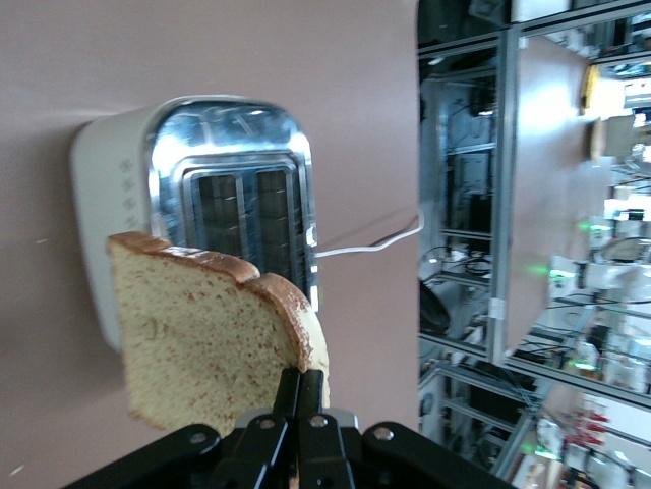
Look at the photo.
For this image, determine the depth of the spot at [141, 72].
Approx. 407 mm

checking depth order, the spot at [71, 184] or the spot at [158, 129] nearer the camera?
The spot at [158, 129]

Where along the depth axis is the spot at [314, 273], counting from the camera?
Approx. 387 mm

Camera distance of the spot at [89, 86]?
Approx. 373 mm

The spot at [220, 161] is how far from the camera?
Approx. 284 mm

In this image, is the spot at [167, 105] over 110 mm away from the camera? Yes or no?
Yes

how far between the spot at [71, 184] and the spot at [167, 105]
Approx. 181 mm

